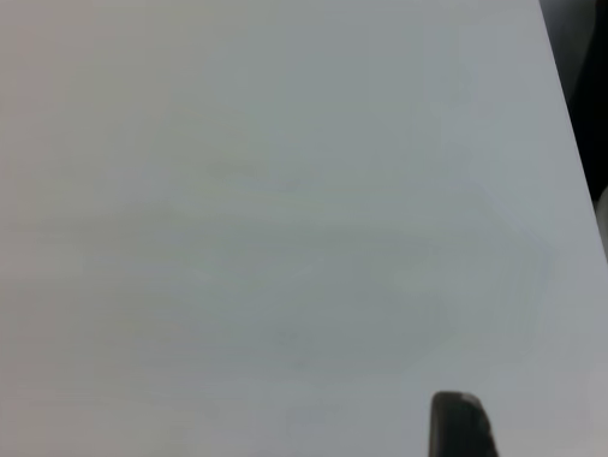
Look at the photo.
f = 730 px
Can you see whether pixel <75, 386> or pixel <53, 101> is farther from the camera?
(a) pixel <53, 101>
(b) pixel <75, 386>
(a)
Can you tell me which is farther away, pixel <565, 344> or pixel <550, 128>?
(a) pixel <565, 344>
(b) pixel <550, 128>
(b)
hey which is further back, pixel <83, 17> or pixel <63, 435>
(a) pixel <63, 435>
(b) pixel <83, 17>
(b)
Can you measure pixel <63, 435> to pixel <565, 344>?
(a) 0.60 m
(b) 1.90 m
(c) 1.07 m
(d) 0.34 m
(d)
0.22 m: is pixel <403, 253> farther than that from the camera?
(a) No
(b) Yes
(b)
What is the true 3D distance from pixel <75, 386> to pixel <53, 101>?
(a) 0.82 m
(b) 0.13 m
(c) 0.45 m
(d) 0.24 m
(d)
